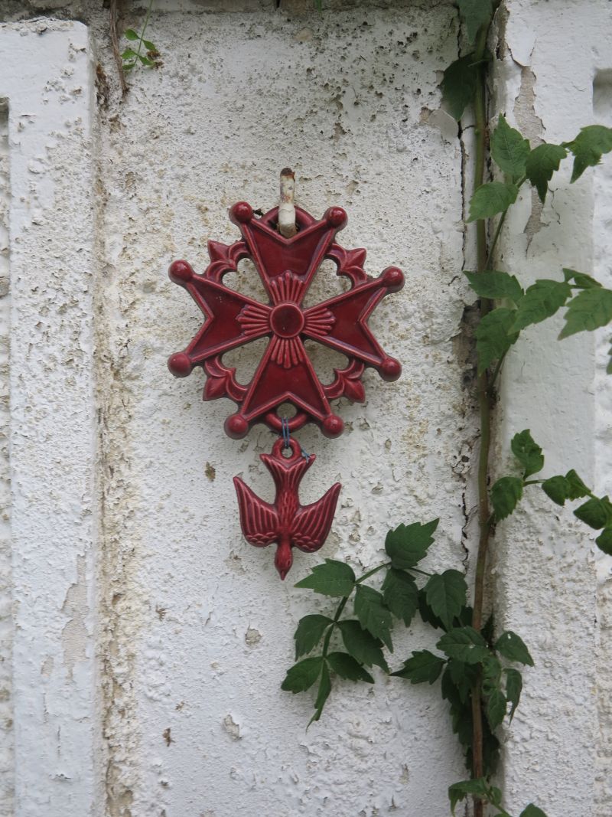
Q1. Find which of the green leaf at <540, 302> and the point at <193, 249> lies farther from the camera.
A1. the point at <193, 249>

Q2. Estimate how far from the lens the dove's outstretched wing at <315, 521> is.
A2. about 85.1 centimetres

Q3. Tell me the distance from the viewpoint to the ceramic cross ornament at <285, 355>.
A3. about 85.8 centimetres

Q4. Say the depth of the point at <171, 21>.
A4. about 90.6 centimetres

